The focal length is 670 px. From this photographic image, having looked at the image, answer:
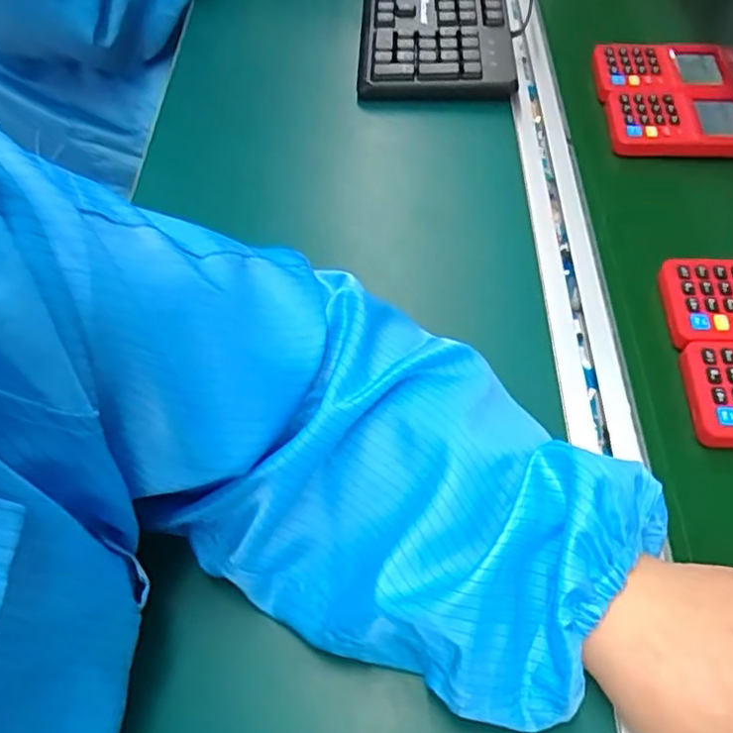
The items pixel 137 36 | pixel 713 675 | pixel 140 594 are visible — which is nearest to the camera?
pixel 713 675

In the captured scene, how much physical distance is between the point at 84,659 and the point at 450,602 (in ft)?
0.444

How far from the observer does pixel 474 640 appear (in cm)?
26.7

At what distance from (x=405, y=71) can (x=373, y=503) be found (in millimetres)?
423

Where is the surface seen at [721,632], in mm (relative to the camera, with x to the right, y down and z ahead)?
(151, 113, 272)

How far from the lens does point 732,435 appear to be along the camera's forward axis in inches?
14.66

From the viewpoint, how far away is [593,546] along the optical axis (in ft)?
0.889

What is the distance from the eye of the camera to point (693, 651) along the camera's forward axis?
0.267 m

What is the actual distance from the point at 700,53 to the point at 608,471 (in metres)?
0.481

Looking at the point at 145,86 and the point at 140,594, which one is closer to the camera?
the point at 140,594

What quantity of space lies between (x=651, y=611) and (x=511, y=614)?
60 millimetres

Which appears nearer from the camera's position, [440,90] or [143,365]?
[143,365]

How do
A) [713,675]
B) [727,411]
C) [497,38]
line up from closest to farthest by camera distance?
1. [713,675]
2. [727,411]
3. [497,38]

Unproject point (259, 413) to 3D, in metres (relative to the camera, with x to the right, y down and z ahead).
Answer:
(-0.045, 0.020, 0.302)

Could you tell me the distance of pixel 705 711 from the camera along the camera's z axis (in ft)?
0.858

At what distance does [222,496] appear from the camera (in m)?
0.324

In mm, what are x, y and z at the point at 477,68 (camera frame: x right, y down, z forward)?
(99, -261, 570)

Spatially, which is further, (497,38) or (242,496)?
(497,38)

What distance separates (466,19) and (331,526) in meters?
0.525

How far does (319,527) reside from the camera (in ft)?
1.095

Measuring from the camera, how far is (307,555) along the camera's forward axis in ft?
1.105

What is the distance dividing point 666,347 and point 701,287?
0.051m

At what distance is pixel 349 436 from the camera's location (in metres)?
0.324
